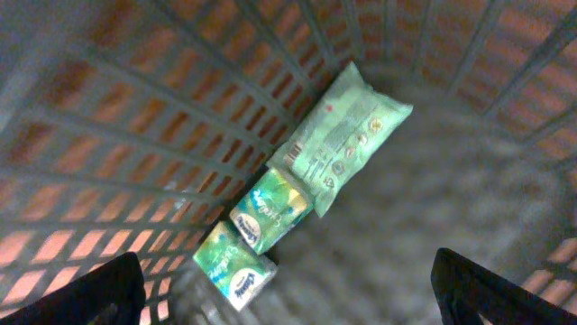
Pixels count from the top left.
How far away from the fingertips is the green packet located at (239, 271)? 21.0 centimetres
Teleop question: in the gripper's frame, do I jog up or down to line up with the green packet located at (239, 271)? down
